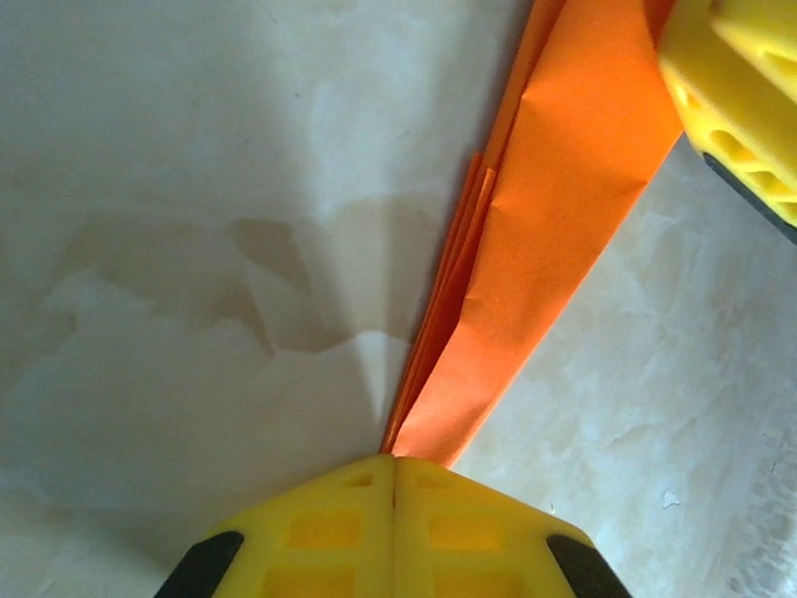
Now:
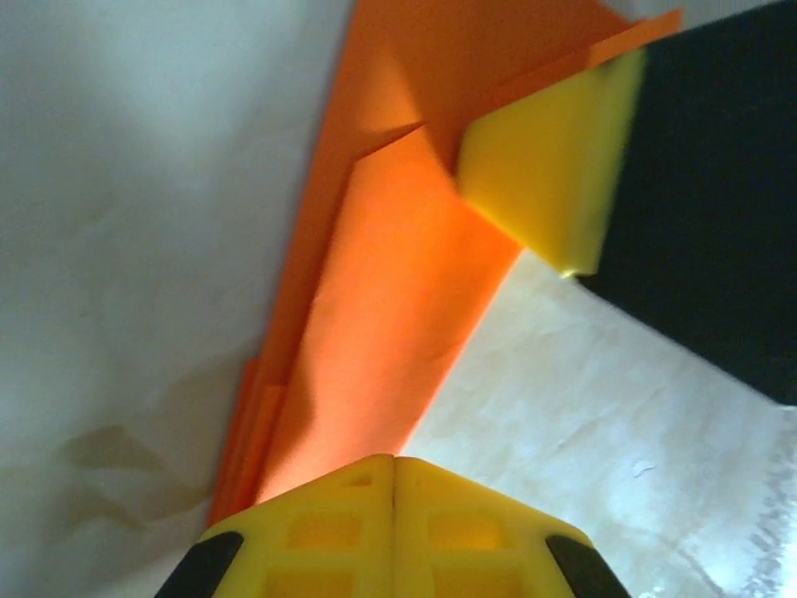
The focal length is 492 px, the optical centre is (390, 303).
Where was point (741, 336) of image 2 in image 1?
moved
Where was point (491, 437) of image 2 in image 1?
[567, 401]
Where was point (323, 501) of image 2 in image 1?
on the gripper
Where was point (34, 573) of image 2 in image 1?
[165, 356]
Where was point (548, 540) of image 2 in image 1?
on the gripper
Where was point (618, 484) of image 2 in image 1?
[650, 508]
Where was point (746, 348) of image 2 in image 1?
moved
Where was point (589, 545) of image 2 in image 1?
on the gripper
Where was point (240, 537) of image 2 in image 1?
on the gripper
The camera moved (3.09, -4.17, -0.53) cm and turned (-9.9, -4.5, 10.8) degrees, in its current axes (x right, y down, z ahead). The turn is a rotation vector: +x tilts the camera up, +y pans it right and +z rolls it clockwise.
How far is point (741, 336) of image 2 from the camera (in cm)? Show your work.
Match in image 1: it moved, so can't triangulate
Depth by eye ≈ 6.8 cm
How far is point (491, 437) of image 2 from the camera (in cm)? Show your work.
Match in image 1: (567, 401)
Lens distortion: small
Corrected for the turn = (567, 401) rotated by (9.9, 4.5, -10.8) degrees = (617, 278)
Parallax in y = 278 - 437 = -159 px
Pixels from centre = 278 - 303 = -25 px
Depth = (focal length × move down - pixels from centre × move ahead) / parallax = (492 × (-4.17) - (-25) × (-0.53)) / (-159) = (-2051.64 - 13.25) / (-159) = -2064.89 / (-159) = 13.0 cm
